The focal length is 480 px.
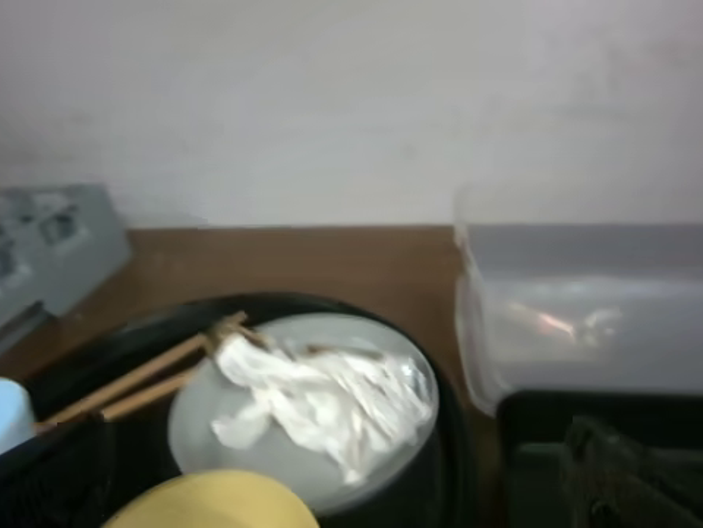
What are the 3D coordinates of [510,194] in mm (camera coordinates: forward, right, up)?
(591, 195, 86)

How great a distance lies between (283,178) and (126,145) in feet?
0.775

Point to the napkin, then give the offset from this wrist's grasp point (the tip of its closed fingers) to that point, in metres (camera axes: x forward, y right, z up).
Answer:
(325,396), offset (0.235, -0.014, -0.057)

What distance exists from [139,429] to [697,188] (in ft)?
2.034

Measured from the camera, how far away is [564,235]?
0.454 meters

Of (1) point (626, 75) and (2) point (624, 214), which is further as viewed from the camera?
(2) point (624, 214)

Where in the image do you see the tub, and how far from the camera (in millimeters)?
(631, 307), 421 millimeters

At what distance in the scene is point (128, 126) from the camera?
0.651m

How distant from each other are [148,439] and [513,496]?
0.251 meters

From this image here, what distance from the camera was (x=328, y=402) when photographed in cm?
33.0

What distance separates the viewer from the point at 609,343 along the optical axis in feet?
1.250

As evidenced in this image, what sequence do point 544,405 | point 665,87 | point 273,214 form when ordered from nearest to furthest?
point 544,405 → point 665,87 → point 273,214

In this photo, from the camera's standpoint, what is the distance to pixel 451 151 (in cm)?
58.0

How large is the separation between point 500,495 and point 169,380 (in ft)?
0.895

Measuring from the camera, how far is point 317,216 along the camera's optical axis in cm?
65.9

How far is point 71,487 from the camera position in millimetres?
80

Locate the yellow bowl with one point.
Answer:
[229, 503]

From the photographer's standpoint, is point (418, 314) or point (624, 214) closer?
point (418, 314)

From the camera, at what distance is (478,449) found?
309 millimetres

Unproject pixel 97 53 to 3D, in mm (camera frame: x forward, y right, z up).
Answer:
(609, -335, 277)
